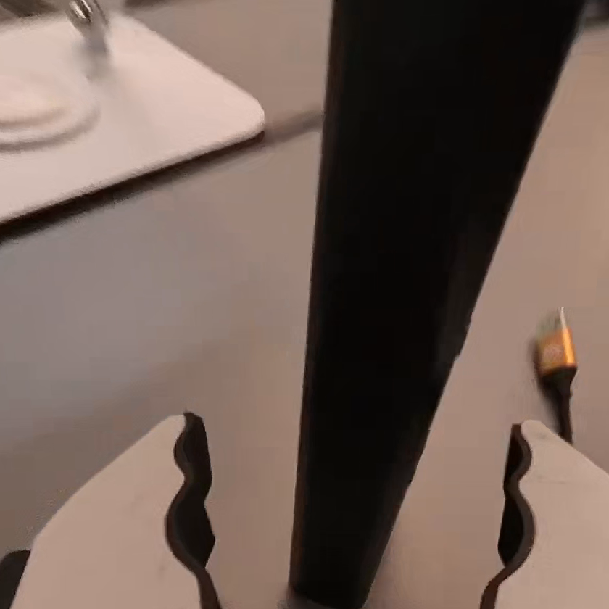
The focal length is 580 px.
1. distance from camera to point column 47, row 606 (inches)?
3.0 in
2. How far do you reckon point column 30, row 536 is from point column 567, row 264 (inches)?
10.2 in
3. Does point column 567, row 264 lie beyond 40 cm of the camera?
no
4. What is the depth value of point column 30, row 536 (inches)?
6.7 in
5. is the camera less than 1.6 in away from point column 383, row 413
no
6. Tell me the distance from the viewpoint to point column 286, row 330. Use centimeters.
24.5 cm
